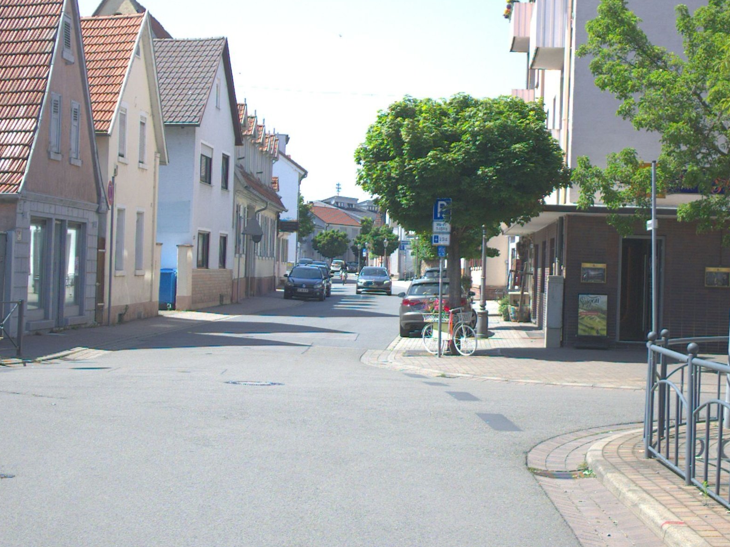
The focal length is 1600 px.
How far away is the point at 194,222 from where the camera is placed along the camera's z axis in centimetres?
5046

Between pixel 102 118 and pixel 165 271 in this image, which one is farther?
pixel 165 271

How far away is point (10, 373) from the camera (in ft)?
70.9

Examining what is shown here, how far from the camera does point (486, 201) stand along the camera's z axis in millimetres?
30552

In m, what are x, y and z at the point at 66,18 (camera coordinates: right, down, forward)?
(-6.20, -5.27, 33.14)

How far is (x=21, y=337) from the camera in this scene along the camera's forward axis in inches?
1184

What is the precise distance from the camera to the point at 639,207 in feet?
105

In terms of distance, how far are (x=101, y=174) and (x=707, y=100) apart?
48.5 ft

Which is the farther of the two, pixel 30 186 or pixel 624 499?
pixel 30 186

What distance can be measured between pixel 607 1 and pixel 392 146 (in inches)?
222

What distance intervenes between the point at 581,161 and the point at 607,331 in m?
3.71

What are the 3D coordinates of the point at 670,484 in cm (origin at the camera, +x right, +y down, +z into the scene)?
(225, 155, 1179)

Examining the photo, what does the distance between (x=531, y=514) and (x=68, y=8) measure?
24917 millimetres

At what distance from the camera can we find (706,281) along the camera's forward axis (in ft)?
107

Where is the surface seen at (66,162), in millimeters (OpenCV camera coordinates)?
(-6182, -2283, 32950)

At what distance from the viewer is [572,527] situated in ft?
32.9

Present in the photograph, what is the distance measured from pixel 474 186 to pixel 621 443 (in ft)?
50.7

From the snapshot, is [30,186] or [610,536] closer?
[610,536]

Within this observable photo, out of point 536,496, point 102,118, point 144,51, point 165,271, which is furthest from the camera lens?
point 165,271

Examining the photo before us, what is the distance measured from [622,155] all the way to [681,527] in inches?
939

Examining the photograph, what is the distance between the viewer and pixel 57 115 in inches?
1257

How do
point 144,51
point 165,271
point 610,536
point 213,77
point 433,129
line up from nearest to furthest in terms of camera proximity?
point 610,536 → point 433,129 → point 144,51 → point 165,271 → point 213,77

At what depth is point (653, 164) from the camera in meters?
27.7
